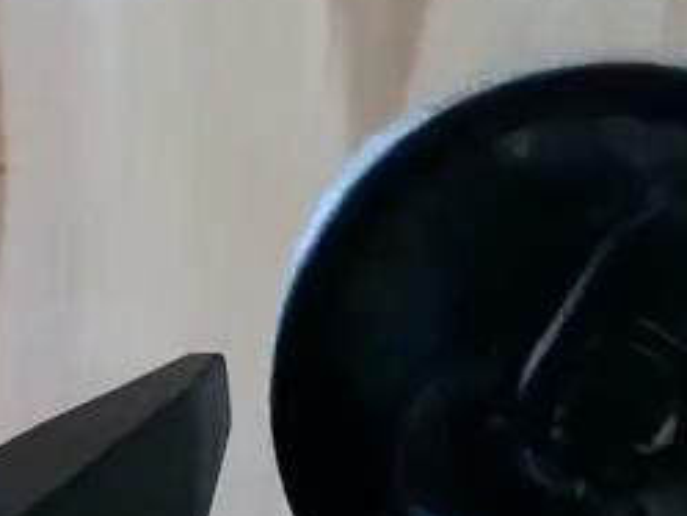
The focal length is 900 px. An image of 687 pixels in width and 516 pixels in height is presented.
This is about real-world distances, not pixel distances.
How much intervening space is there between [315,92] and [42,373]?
104 mm

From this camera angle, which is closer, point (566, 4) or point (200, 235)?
point (566, 4)

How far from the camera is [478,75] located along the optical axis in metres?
0.22

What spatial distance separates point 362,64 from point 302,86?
0.02 meters

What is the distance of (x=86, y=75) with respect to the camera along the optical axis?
0.23m

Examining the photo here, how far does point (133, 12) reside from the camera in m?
0.23

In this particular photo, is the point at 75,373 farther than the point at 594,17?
Yes

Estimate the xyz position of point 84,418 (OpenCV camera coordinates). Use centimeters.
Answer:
(-2.4, 1.5, 8.8)

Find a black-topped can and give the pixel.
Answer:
(605, 387)

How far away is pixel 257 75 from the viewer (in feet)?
0.75

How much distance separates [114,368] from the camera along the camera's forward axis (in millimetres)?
246

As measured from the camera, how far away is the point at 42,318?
0.24 m

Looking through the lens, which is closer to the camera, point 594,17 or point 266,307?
point 594,17

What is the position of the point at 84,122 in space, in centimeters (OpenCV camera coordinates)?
(-6.4, -3.4, 23.5)

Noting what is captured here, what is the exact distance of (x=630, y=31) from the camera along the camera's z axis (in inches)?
8.51

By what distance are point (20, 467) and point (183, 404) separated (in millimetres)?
20

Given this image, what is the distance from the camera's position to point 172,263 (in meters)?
0.24

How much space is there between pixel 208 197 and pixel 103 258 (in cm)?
3.2
